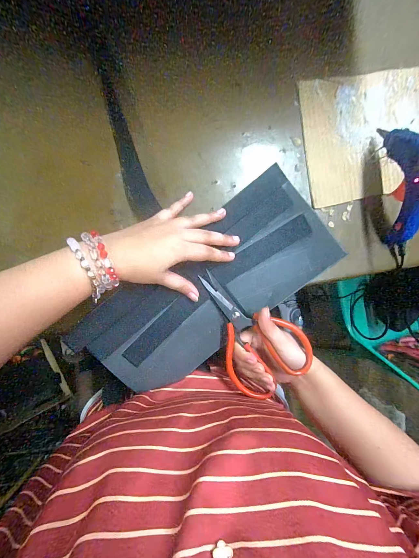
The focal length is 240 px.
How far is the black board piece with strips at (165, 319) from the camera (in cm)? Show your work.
Endpoints: (105, 368), (311, 207)
True size: about 32.7 cm
Apparent size = sqrt((311 - 105)^2 + (368 - 207)^2) = 261 px
Distance = focal length * true size / apparent size = 240 * 32.7 / 261 = 30.1 cm
